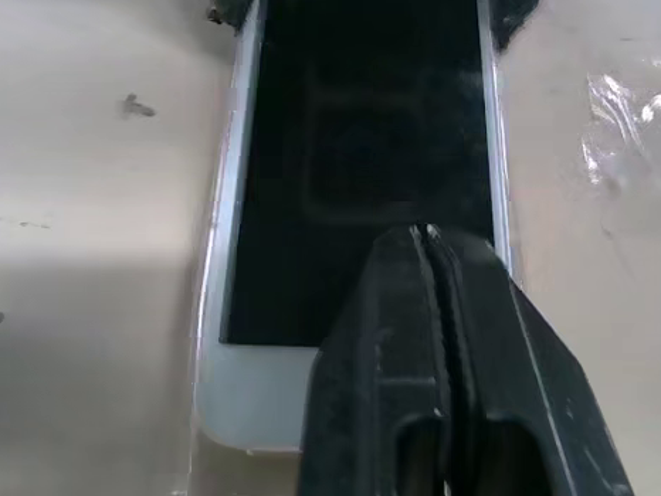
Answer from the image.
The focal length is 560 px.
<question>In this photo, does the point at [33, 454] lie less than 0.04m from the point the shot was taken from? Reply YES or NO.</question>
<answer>NO</answer>
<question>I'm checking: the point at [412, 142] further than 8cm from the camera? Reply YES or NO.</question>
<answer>YES</answer>
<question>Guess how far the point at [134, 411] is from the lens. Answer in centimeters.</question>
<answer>9.7cm</answer>
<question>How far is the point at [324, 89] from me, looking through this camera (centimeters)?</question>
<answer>11.5cm</answer>
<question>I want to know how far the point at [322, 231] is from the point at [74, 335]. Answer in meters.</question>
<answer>0.048m</answer>
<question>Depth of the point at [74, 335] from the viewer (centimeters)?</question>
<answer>10.3cm</answer>
